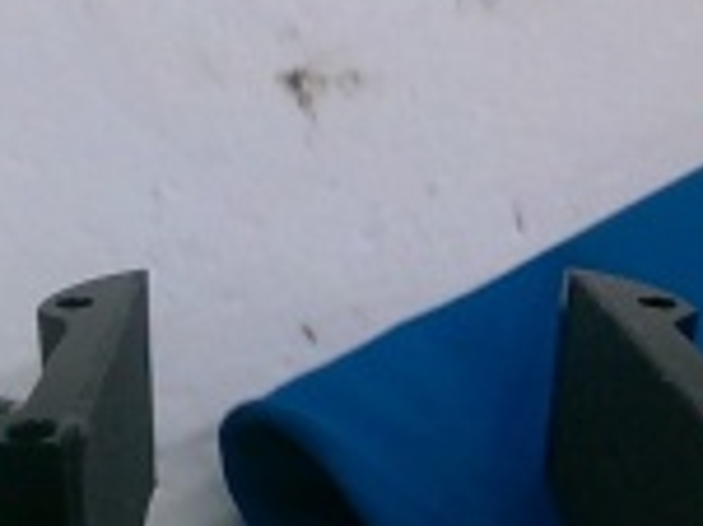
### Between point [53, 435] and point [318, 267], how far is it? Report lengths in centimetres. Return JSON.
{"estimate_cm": 7.0}

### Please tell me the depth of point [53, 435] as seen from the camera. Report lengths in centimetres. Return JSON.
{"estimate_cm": 7.1}

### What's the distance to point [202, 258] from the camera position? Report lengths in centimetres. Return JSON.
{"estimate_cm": 13.4}

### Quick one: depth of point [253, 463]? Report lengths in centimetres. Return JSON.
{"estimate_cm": 9.9}

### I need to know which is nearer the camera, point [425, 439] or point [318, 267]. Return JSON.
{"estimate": "point [425, 439]"}

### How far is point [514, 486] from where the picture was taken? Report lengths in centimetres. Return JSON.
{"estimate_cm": 10.8}

